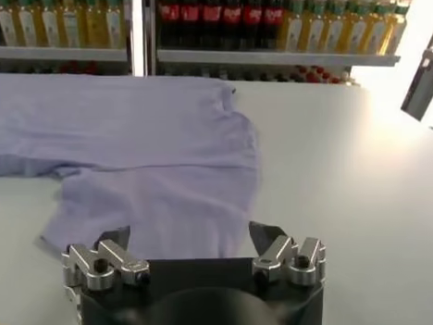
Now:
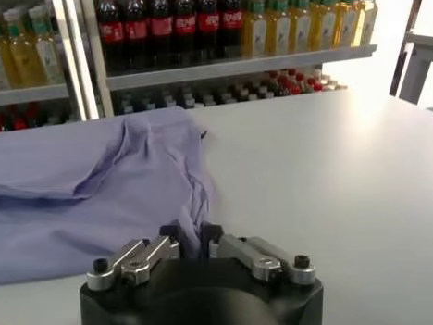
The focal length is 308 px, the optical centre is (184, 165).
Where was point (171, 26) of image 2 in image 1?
[219, 14]
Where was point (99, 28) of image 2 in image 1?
[158, 6]
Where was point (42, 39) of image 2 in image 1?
[111, 10]
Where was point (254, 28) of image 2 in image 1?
[291, 26]
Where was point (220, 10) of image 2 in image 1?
[264, 6]
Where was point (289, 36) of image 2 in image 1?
[320, 37]
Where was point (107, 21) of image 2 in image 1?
[167, 2]
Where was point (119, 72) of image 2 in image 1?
[170, 47]
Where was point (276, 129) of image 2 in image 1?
[280, 100]
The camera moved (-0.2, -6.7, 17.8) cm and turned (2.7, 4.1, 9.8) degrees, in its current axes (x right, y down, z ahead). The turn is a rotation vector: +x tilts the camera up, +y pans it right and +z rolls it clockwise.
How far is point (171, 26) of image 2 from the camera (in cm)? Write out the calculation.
Same point in image 1: (219, 14)
Lens distortion: small
With the camera's turn undone = (219, 14) rotated by (-2.7, -4.1, -9.8) degrees = (172, 30)
Parallax in y = 30 - 26 = 4 px, too small to triangulate
Depth by eye ~ 89.6 cm
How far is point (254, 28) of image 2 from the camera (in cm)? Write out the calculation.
Same point in image 1: (291, 26)
Lens distortion: small
With the camera's turn undone = (291, 26) rotated by (-2.7, -4.1, -9.8) degrees = (242, 32)
Parallax in x = 242 - 254 = -12 px
Pixels from centre = 242 - 184 = 58 px
Depth = (focal length * move right - pixels from centre * move ahead) / parallax = (308 * (-0.2) - 58 * 17.8) / (-12) = (-61.6 - 1032.4) / (-12) = -1094 / (-12) = 91.2 cm
